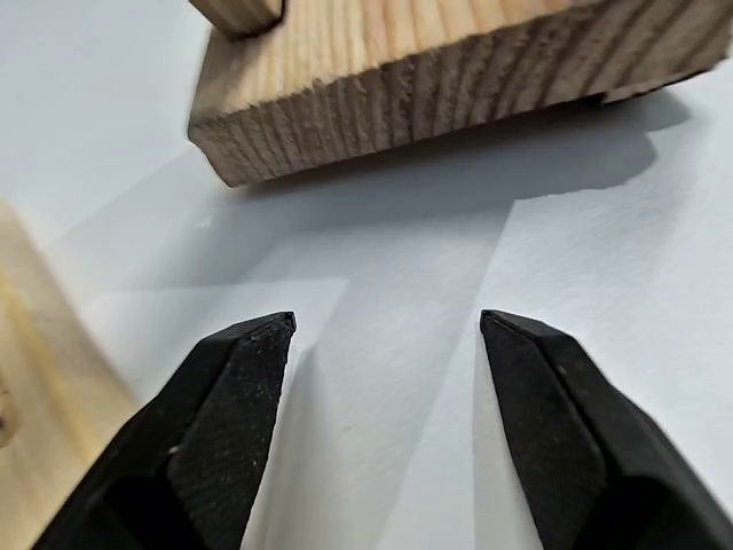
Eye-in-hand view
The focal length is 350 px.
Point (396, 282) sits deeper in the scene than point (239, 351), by 1.7in.
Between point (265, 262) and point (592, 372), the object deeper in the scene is point (265, 262).
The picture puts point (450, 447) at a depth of 3.6in.
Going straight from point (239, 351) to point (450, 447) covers 2.3in.
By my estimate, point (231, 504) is 2.6in from the camera.
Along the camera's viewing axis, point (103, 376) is 4.7in out.
